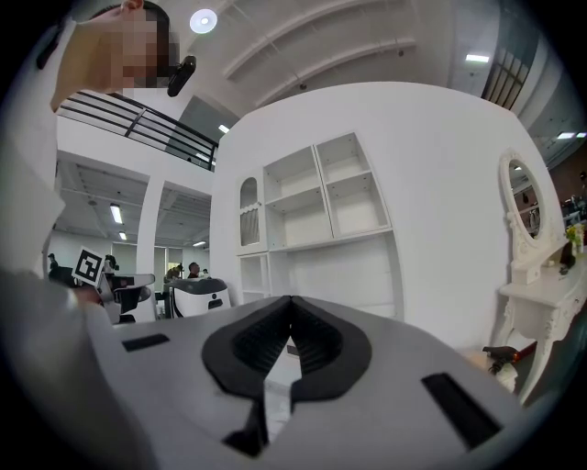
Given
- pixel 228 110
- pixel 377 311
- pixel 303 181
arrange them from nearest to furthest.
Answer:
pixel 377 311 → pixel 303 181 → pixel 228 110

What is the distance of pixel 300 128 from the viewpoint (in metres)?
1.211

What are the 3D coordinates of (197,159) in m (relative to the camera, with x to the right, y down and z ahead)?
(-1.735, -1.322, 2.060)

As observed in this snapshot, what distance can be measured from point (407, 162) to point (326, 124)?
0.780 metres

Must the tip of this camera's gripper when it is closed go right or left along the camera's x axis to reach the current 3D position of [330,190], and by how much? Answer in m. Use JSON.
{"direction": "right", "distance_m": 0.239}

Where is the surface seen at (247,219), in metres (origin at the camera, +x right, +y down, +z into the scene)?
(-0.331, -0.086, 0.970)

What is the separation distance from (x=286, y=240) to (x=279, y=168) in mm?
568

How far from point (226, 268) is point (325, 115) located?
6.502ft

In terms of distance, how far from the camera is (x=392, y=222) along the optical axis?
570mm

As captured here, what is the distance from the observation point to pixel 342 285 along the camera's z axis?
2.873 ft

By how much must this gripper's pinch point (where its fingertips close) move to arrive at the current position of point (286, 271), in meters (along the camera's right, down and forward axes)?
(-0.039, 0.237, 0.880)

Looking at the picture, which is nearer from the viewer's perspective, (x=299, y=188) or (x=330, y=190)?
(x=330, y=190)

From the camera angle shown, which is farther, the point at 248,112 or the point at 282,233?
the point at 248,112

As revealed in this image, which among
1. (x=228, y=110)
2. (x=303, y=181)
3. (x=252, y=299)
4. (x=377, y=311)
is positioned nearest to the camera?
(x=377, y=311)

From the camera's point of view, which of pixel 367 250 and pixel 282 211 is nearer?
pixel 367 250

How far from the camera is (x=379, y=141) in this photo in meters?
0.805

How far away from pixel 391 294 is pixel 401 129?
3.797 ft

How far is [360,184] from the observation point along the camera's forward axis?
0.763 metres

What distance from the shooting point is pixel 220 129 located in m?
3.690

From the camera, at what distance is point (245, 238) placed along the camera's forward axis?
0.953 meters

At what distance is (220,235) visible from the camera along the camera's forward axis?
1693mm

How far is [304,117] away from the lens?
1215 mm

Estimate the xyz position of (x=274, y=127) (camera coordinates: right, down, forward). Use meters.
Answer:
(-0.218, -1.257, 1.423)

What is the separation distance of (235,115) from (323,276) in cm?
431.4

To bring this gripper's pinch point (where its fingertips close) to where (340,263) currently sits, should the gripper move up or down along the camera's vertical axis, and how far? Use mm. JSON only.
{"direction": "down", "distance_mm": 167}

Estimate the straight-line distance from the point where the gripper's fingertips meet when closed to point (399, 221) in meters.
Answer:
0.690

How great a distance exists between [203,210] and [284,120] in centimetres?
255.7
